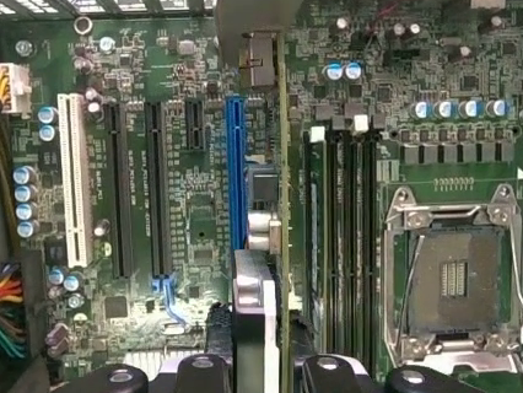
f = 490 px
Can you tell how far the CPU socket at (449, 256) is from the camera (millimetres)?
259 mm
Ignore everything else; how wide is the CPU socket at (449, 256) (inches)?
3.0 in
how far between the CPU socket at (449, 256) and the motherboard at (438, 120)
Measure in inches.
2.9 in
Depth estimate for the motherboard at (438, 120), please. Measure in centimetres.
25.3 cm
